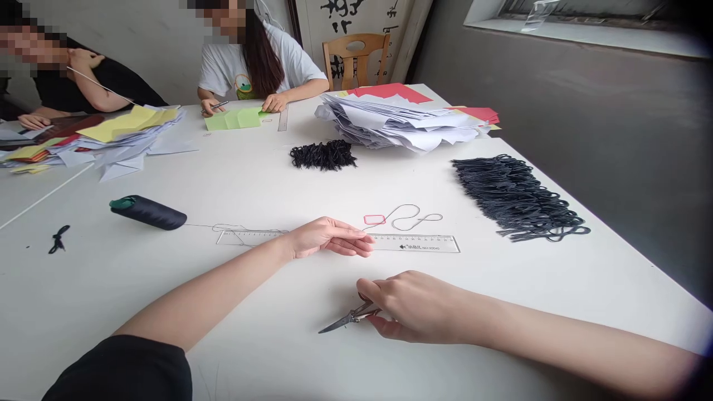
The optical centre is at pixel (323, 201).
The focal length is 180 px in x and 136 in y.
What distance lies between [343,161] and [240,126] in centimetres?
50.2

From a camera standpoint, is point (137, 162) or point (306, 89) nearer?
point (137, 162)

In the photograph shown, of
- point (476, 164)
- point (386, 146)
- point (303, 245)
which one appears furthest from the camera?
point (386, 146)

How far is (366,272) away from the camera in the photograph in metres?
0.268

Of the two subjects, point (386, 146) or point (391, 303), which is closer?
point (391, 303)

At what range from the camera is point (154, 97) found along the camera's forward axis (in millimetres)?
1020

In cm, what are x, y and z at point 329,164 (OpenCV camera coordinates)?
(1.6, -12.1, 43.5)

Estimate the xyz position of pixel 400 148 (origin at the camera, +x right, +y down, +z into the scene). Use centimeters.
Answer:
(19.9, -18.0, 45.4)

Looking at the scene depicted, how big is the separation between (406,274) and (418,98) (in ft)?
2.744

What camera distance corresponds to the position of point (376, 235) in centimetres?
30.9

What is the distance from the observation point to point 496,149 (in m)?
0.431

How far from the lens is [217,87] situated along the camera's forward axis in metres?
0.875

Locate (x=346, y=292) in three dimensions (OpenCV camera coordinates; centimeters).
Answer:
(3.4, 17.4, 25.5)

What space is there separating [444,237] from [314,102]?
2.745 feet

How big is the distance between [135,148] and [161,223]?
55.7cm

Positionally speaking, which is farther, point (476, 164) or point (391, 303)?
point (476, 164)

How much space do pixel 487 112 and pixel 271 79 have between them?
86.2 centimetres

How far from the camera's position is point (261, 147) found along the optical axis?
570mm

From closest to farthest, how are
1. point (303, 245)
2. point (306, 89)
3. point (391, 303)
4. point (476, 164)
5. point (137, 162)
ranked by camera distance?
point (391, 303) → point (303, 245) → point (476, 164) → point (137, 162) → point (306, 89)

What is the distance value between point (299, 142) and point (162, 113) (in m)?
0.737

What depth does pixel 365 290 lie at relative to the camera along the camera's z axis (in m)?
0.209

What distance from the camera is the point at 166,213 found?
34.3 cm

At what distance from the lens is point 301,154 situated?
47.7cm
